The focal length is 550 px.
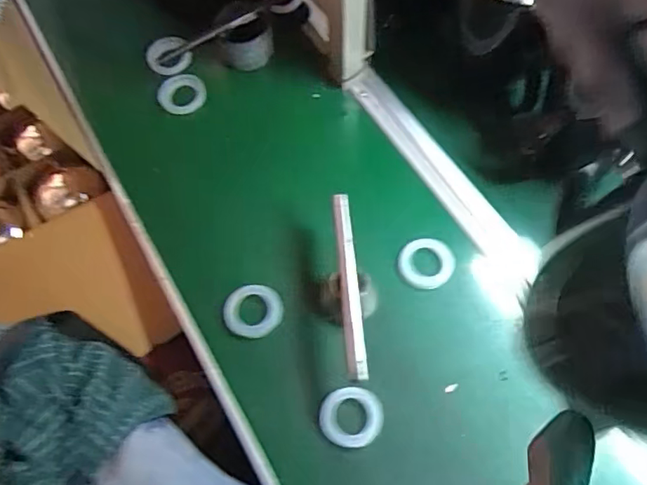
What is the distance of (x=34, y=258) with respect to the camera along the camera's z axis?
73.0 cm

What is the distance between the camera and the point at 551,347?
0.333 m

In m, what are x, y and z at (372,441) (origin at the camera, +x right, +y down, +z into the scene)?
(0.050, 0.201, 0.549)

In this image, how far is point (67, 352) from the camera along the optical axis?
540 millimetres

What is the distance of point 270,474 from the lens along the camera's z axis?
0.536 m

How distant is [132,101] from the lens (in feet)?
2.484

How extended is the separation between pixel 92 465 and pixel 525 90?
63.6 cm

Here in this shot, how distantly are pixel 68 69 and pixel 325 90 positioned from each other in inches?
15.06

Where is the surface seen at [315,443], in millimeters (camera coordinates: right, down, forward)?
(-8, 205, 554)

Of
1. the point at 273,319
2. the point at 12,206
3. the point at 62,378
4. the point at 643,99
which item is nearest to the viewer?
the point at 643,99

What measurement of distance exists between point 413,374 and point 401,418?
0.049 metres

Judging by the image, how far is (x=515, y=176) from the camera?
2.175ft

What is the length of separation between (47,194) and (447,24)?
59.6 centimetres

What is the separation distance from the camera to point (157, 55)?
755 mm

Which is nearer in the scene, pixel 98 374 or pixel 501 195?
pixel 98 374

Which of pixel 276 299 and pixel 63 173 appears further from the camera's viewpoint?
pixel 63 173

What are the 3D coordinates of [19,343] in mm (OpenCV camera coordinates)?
(-288, 96, 516)

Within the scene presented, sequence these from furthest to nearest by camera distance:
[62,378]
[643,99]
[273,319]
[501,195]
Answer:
[501,195] > [273,319] > [62,378] > [643,99]

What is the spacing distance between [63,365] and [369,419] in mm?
301

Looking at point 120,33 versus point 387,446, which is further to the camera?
point 120,33

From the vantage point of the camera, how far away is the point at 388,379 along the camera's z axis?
584 mm

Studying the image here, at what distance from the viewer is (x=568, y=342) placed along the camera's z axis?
32.6 centimetres

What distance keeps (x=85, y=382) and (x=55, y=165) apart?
38.3 centimetres
